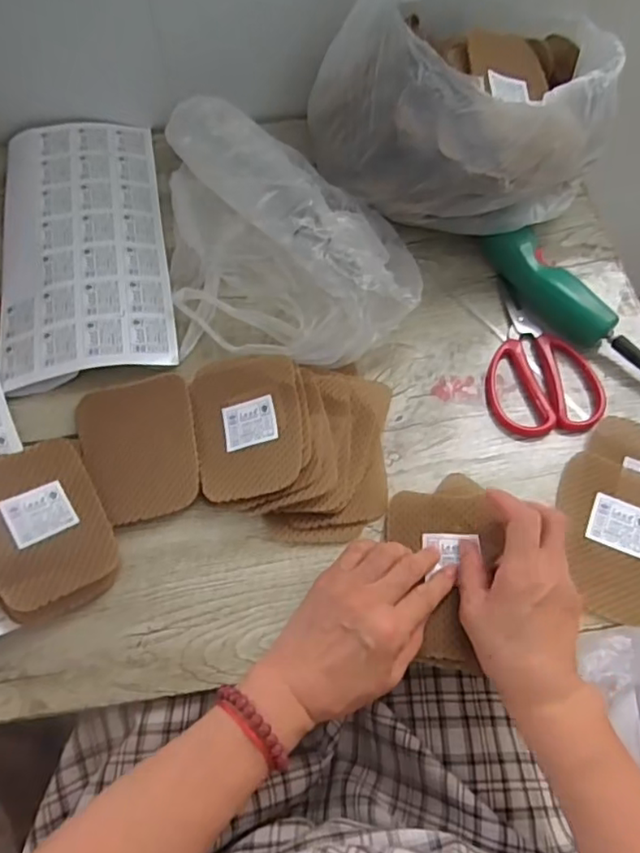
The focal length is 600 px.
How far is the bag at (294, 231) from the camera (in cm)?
55.4
